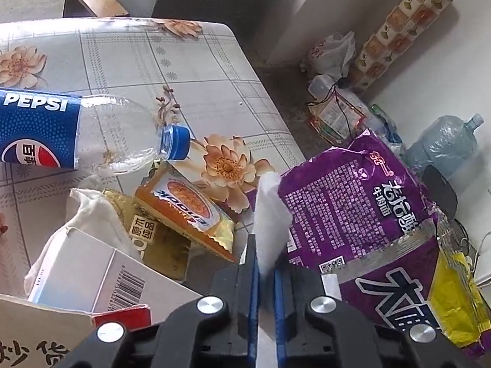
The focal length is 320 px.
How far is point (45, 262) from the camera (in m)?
0.131
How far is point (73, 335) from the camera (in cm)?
10.2
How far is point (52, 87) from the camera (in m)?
0.273
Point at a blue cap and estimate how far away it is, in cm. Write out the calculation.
Position in the image: (175, 137)
Edge pixels: (176, 125), (176, 160)
Size in the image = 160 − 125 = 35 px
True size ≈ 3.0 cm
Depth = focal length × true size ÷ size in the image = 320 × 3.0 ÷ 35 = 27.4 cm
